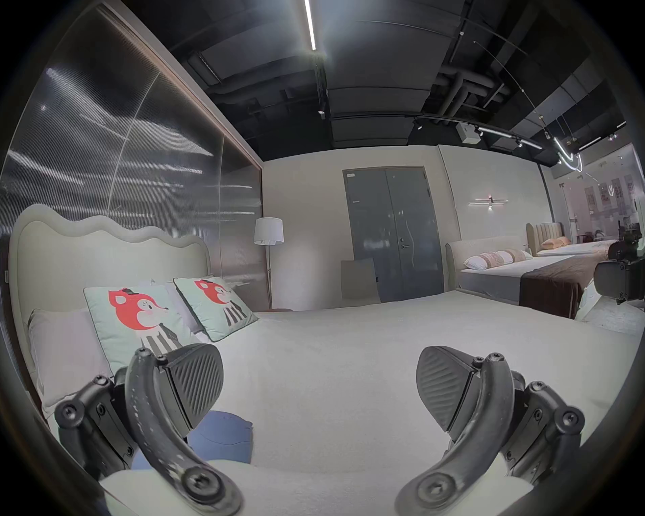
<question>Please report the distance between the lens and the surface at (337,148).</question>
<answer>About 2.96m from the camera.</answer>
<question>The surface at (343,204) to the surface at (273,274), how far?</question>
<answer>approx 1.54m</answer>
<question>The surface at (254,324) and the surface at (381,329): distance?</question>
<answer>Best guess: 0.72m.</answer>
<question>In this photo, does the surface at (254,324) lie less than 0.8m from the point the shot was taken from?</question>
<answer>Nope</answer>
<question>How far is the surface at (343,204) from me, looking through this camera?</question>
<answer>I'd estimate 2.91m.</answer>
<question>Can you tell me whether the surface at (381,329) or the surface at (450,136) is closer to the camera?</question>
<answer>The surface at (381,329) is nearer the lens.</answer>
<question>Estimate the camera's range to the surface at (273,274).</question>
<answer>It's about 2.89m away.</answer>
